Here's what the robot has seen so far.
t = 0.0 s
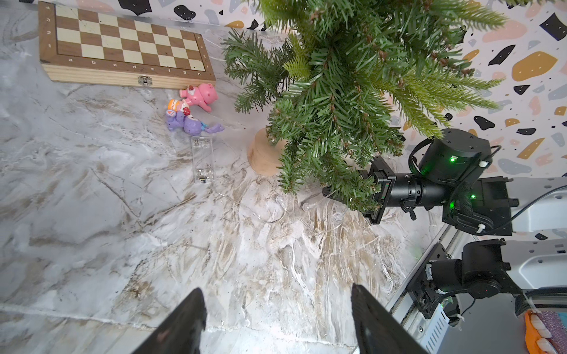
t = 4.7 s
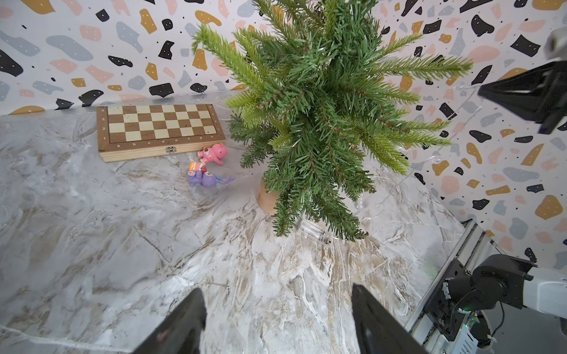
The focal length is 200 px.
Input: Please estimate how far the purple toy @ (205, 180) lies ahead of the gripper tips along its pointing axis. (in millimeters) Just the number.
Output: 305
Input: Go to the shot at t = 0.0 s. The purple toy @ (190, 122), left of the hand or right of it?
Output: left
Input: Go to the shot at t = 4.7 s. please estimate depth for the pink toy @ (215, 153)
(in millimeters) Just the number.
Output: 455
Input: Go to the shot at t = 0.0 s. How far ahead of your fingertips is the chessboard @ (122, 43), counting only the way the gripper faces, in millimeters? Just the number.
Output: 337
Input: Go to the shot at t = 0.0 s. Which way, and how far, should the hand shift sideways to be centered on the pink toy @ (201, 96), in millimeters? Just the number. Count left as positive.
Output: 148
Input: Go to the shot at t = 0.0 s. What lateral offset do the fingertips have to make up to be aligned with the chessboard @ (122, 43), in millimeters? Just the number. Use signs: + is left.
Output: 264
